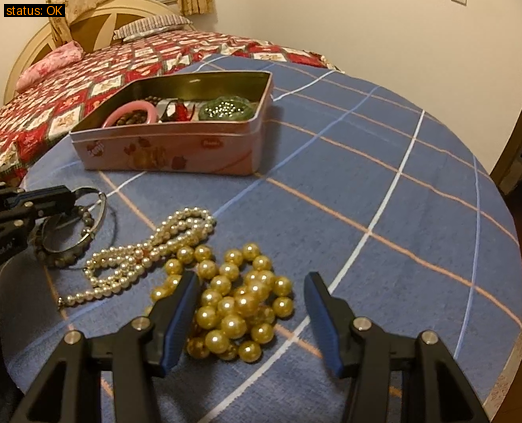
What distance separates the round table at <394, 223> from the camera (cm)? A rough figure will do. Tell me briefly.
Looks like 16 centimeters.

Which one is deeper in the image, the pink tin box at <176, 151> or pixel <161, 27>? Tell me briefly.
Looks like pixel <161, 27>.

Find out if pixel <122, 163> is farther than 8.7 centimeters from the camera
yes

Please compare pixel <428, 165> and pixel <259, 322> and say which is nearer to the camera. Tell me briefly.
Closer: pixel <259, 322>

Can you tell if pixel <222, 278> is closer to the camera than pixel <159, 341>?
no

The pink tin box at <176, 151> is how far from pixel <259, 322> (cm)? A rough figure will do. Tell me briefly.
I get 15 centimeters.

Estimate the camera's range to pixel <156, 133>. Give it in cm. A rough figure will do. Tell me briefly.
That's 18 centimeters.

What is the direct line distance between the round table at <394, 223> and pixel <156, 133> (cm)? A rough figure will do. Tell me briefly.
Roughly 20 centimeters.

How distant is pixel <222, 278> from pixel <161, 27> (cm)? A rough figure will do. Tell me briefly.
Close to 207 centimeters.

